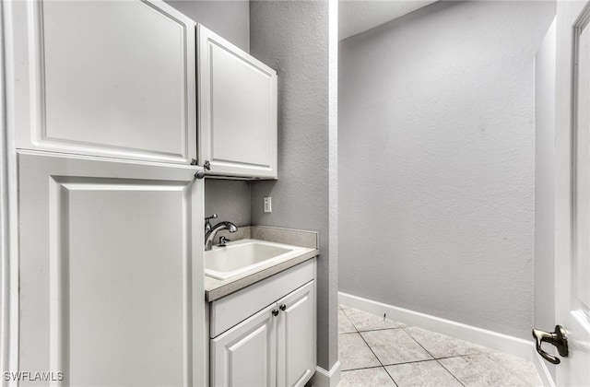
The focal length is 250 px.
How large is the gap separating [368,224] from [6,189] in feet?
7.60

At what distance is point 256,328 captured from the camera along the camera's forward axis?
1115 millimetres

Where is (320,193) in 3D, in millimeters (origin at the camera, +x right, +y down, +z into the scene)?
(154, -3, 1522)

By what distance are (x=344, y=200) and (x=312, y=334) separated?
4.47 feet

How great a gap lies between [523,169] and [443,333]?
4.56 ft

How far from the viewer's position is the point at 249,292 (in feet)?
3.52

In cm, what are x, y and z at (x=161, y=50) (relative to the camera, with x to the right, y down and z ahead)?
(-54, -58, 101)

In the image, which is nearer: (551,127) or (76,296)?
(76,296)

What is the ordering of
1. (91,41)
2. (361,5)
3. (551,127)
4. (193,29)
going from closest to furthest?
(91,41) → (193,29) → (551,127) → (361,5)

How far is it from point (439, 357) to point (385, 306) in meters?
0.59

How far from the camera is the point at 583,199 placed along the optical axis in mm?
492

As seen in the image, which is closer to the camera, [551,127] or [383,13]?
[551,127]

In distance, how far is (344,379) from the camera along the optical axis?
1.59 m

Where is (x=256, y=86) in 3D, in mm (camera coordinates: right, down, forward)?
(-231, -649, 1517)

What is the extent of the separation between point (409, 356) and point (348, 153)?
174 cm

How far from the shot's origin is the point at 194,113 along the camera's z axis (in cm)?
115

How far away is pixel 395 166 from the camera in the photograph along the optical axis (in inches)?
88.5

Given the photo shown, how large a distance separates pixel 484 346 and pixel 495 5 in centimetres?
252

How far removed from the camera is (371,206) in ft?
7.80

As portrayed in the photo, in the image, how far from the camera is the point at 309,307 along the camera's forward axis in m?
1.46

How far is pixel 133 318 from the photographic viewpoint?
69 cm

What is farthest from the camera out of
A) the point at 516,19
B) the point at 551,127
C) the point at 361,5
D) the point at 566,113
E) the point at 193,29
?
the point at 361,5
